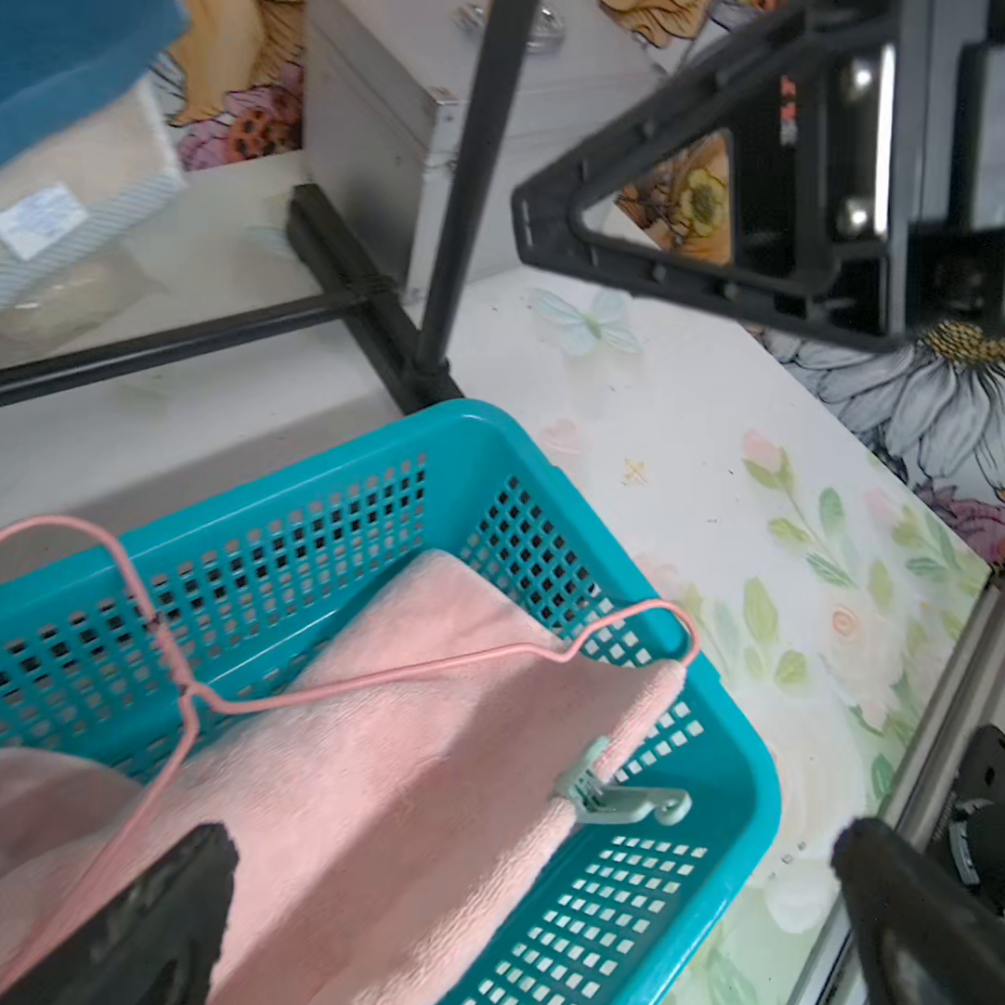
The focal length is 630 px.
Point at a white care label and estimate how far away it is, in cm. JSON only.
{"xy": [47, 213], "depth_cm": 28.0}
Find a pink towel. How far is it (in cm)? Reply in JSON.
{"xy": [388, 809], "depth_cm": 29.0}
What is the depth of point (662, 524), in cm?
49.9
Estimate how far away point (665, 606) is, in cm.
32.8
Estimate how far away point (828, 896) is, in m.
0.391
